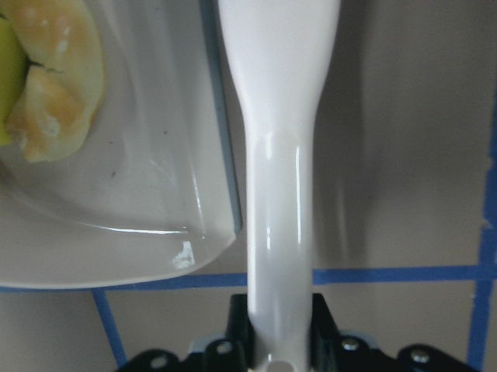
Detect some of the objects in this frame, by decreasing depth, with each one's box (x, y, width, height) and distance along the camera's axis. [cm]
blue tape: [92, 289, 35, 78], 25.7 cm
blue tape: [0, 264, 497, 29], 24.5 cm
white plate: [0, 0, 240, 288], 21.6 cm
blue tape: [467, 281, 26, 89], 21.5 cm
bread pastry: [0, 0, 105, 162], 18.1 cm
yellow object: [0, 17, 27, 129], 17.1 cm

